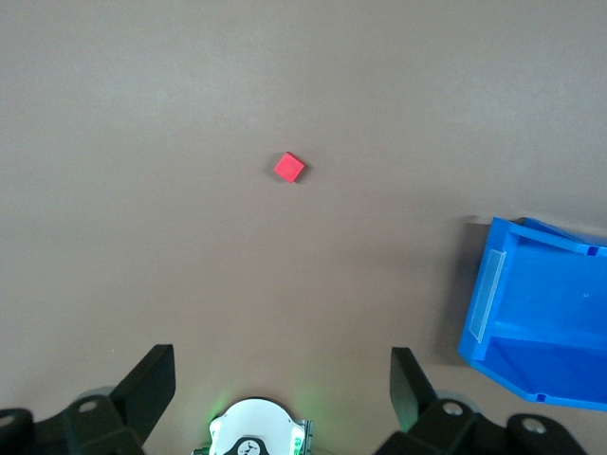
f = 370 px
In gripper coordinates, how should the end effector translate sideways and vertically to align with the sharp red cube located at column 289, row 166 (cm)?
Left: 2 centimeters; up: 13 centimeters.
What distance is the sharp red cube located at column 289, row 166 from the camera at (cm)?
56 centimeters.
